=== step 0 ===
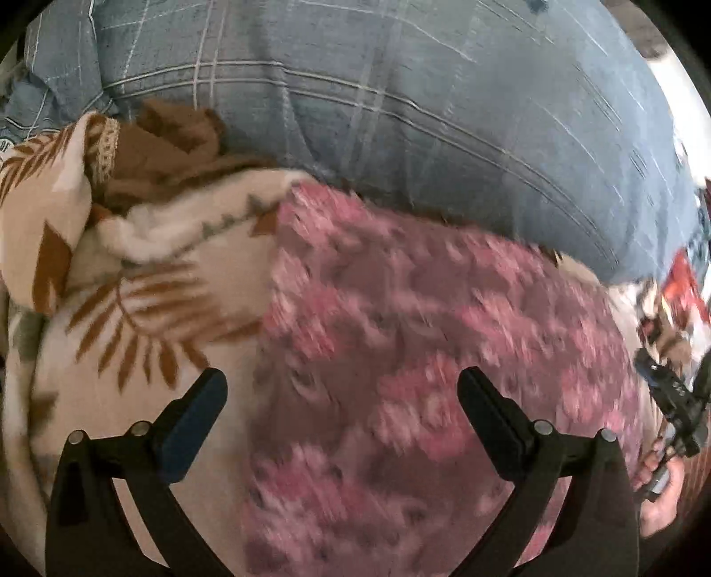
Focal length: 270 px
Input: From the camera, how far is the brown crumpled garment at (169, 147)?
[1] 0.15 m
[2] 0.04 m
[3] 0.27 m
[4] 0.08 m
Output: [1] 0.15 m
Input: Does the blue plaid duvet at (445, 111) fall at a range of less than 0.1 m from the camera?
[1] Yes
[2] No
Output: [2] No
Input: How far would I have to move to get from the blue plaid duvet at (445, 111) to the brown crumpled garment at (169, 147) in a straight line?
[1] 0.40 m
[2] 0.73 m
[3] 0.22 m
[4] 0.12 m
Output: [3] 0.22 m
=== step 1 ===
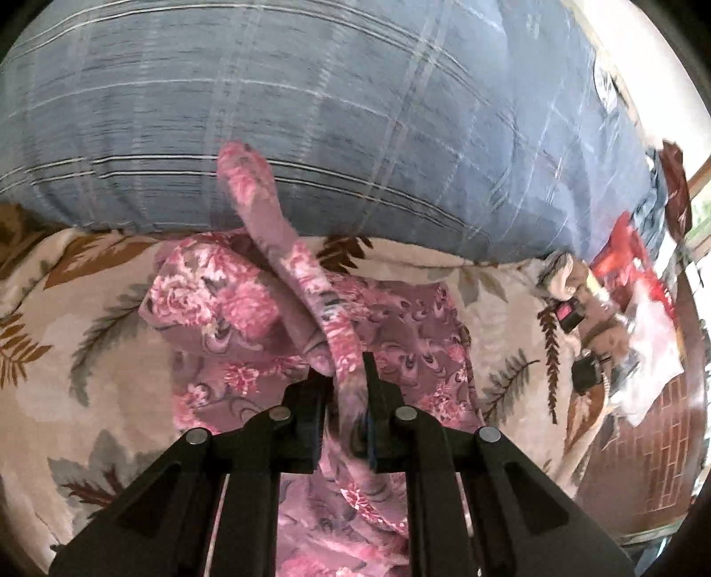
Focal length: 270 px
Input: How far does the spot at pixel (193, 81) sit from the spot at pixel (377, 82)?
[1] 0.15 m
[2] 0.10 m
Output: [1] 0.15 m
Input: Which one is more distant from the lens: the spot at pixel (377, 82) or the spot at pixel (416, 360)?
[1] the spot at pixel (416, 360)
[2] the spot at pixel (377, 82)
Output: [1] the spot at pixel (416, 360)
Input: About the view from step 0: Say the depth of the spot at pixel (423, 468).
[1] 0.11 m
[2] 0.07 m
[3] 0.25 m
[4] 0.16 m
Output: [1] 0.11 m
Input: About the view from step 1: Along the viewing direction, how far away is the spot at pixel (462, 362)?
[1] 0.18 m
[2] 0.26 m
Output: [2] 0.26 m
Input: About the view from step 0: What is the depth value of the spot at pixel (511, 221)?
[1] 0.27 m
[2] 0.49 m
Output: [1] 0.27 m
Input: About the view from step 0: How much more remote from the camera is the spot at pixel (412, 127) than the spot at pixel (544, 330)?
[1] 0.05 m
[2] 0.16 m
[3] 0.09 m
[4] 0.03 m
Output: [4] 0.03 m
